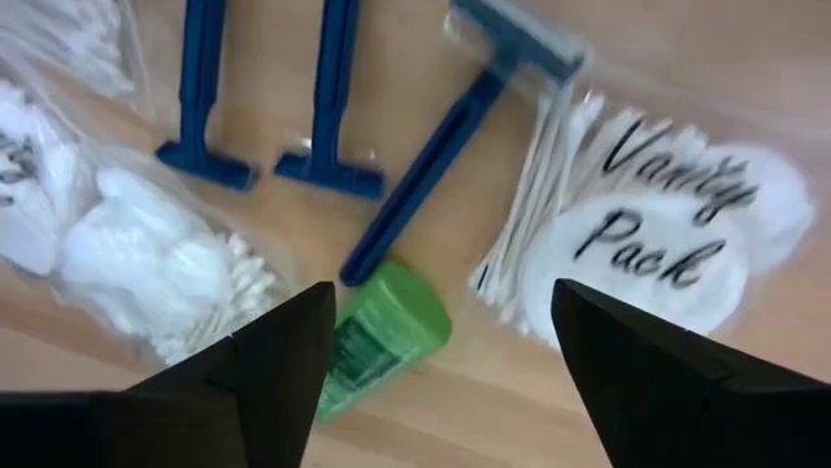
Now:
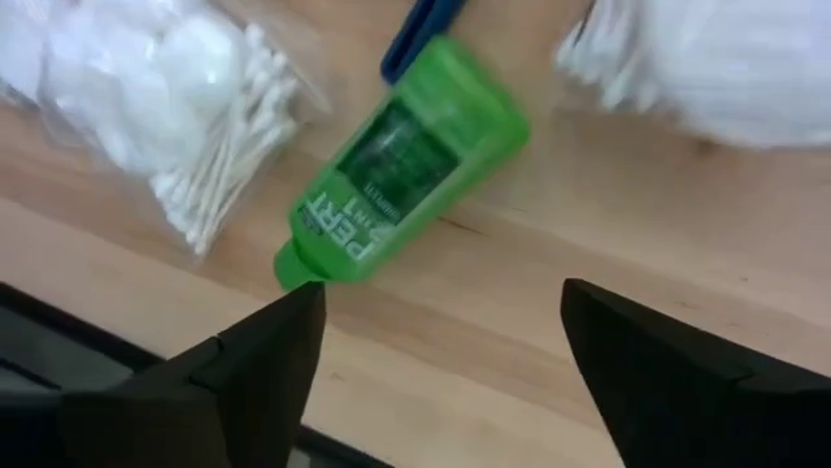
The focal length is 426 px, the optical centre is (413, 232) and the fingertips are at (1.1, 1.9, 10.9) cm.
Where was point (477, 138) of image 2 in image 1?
[410, 347]
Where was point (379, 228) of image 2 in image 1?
[344, 394]
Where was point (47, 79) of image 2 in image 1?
[59, 269]
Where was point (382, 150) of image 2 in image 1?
[343, 349]
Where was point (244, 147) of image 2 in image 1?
[230, 322]
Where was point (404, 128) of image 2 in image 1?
[359, 337]
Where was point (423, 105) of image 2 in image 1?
[372, 325]
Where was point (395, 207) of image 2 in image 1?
[354, 382]
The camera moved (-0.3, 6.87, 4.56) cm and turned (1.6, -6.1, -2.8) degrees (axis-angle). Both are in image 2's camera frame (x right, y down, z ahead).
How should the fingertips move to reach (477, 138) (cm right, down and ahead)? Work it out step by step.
Same point in image 1: (410, 347)
Lens distortion: small
Corrected for the turn = (410, 347) rotated by (-1.6, 6.1, 2.8) degrees = (450, 361)
Shift in y = 361 - 138 = 223 px
Pixels from centre = 361 - 232 = 129 px
Depth = (focal length * move down - pixels from centre * move ahead) / shift = (426 * 6.87 - 129 * 4.56) / 223 = (2926.62 - 588.24) / 223 = 2338.38 / 223 = 10.5 cm
Right of the camera = (x - centre x) * depth / focal length = (477 - 413) * 10.5 / 426 = 1.6 cm
Down from the camera = (y - centre y) * depth / focal length = (138 - 232) * 10.5 / 426 = -2.3 cm
From the fingertips = (right, down, depth) - fingertips = (1.6, -2.3, 10.5) - (1.1, 1.9, 10.9) = (0.5, -4.2, -0.4) cm
If I closed now, would that point be between the fingertips? no
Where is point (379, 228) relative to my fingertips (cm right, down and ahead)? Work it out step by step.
Same point in image 1: (344, 394)
Lens distortion: small
Corrected for the turn = (344, 394) rotated by (-1.6, 6.1, 2.8) degrees = (381, 403)
Shift in y = 403 - 228 = 175 px
Pixels from centre = 403 - 232 = 171 px
Depth = (focal length * move down - pixels from centre * move ahead) / shift = (426 * 6.87 - 171 * 4.56) / 175 = (2926.62 - 779.76) / 175 = 2146.86 / 175 = 12.3 cm
Right of the camera = (x - centre x) * depth / focal length = (379 - 413) * 12.3 / 426 = -1.0 cm
Down from the camera = (y - centre y) * depth / focal length = (228 - 232) * 12.3 / 426 = -0.1 cm
From the fingertips = (right, down, depth) - fingertips = (-1.0, -0.1, 12.3) - (1.1, 1.9, 10.9) = (-2.1, -2.0, 1.4) cm
If I closed now, would that point be between the fingertips? no
